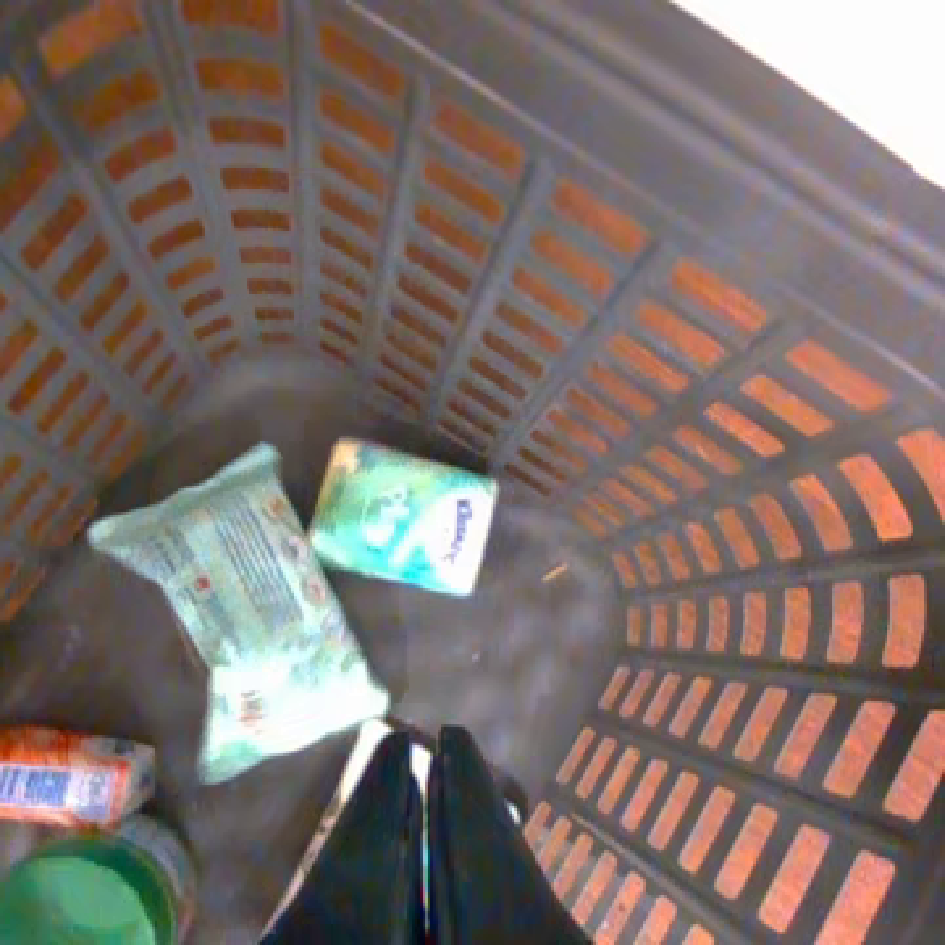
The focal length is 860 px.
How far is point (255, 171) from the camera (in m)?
0.27
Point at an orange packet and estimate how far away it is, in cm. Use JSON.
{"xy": [43, 775], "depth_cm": 31.4}
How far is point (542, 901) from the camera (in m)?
0.06
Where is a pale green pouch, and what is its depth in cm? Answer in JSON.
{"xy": [216, 542], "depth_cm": 35.5}
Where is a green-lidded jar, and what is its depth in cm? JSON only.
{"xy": [101, 891], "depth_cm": 28.5}
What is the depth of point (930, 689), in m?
0.20
